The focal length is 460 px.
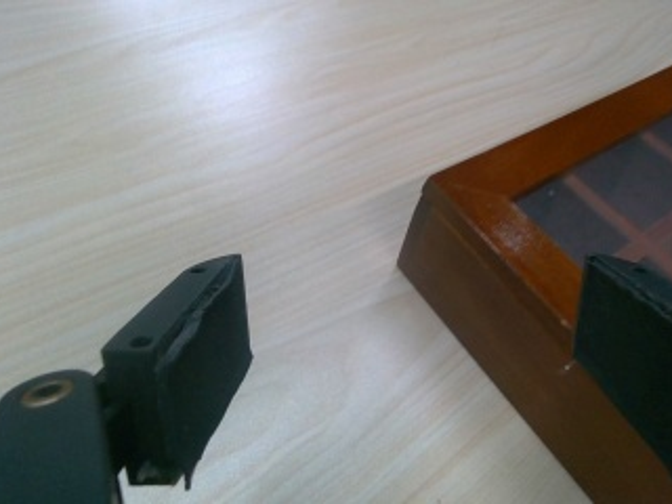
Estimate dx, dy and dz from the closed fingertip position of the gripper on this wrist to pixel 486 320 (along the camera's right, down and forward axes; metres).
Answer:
(0.044, 0.020, 0.070)

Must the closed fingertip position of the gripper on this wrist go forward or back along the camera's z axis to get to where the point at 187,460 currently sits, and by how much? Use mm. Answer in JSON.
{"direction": "back", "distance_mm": 41}

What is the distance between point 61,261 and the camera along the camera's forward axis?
0.693 ft

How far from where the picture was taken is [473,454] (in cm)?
17.7

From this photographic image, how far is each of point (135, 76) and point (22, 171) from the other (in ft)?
0.292

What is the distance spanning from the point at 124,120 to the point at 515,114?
0.245 meters

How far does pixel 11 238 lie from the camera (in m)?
0.215

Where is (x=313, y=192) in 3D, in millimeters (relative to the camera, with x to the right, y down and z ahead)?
(-11, -32, 247)

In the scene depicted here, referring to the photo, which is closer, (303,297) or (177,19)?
(303,297)

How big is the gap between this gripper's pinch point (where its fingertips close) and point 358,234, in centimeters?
12.3

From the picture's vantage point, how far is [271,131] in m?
0.270

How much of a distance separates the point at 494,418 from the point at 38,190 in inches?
9.37

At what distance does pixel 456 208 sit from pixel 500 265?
27 millimetres

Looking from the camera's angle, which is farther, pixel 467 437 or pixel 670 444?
pixel 467 437

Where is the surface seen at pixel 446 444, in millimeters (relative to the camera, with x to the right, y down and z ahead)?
(44, 77, 179)

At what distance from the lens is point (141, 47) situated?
0.992ft

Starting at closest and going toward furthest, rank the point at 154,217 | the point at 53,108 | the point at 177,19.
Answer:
the point at 154,217 → the point at 53,108 → the point at 177,19

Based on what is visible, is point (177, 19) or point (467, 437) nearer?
point (467, 437)

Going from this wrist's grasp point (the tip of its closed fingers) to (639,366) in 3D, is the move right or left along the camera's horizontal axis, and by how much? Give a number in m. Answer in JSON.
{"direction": "right", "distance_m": 0.034}

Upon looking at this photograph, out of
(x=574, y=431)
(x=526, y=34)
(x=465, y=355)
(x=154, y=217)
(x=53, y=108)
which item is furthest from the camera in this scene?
(x=526, y=34)

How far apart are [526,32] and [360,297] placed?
0.296 metres

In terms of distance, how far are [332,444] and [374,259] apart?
89mm

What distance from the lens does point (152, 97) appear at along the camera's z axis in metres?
0.277

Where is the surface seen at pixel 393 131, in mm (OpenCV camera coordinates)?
(36, -75, 281)

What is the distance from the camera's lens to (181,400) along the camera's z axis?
7.0cm

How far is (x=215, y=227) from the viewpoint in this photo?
22.9cm

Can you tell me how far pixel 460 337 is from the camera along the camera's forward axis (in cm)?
20.1
